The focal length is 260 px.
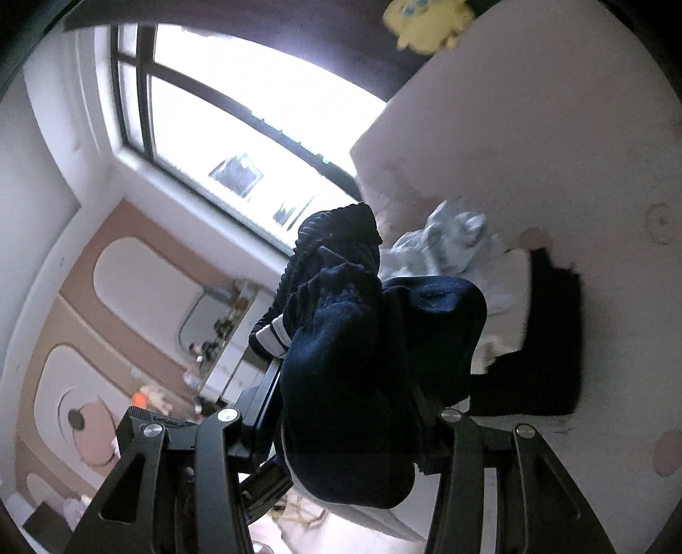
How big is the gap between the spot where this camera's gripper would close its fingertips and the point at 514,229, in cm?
45.3

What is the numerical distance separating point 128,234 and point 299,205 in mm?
1569

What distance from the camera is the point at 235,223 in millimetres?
1543

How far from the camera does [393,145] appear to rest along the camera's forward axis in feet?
1.62

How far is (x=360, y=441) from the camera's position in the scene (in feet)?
0.27

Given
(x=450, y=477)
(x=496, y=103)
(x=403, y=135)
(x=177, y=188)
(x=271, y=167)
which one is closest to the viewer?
(x=450, y=477)

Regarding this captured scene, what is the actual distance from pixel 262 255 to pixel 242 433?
1.61m

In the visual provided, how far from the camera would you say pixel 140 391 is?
5.055 ft

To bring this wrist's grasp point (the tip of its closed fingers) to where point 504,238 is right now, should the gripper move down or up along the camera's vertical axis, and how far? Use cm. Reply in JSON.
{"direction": "up", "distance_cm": 14.3}

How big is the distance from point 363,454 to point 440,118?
0.53m

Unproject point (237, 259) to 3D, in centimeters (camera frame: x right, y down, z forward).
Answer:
(-70.5, -24.0, 171.8)

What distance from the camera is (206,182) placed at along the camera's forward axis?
4.779 ft

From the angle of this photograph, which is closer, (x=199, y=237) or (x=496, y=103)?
(x=496, y=103)

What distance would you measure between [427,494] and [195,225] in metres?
1.84

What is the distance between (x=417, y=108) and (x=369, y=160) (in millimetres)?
179

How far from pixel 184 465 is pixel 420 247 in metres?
0.26

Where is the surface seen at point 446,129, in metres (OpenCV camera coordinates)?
(0.203, -0.311, 0.395)

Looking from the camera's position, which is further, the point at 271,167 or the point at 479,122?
the point at 271,167

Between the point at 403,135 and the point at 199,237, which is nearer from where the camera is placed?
the point at 403,135

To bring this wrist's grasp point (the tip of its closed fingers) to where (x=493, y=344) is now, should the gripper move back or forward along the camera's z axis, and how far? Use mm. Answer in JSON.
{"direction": "forward", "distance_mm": 104}

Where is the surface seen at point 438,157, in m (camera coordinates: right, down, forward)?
(0.197, -0.270, 0.444)

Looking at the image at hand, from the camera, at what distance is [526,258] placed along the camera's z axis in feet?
0.82

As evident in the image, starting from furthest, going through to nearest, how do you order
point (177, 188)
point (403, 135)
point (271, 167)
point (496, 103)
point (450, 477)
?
point (271, 167), point (177, 188), point (403, 135), point (496, 103), point (450, 477)

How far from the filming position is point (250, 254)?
5.135 feet

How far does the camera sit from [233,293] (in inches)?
80.05

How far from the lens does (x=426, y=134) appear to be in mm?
432

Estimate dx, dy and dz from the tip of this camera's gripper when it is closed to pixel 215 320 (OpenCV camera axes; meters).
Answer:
(-0.982, 0.176, 1.783)
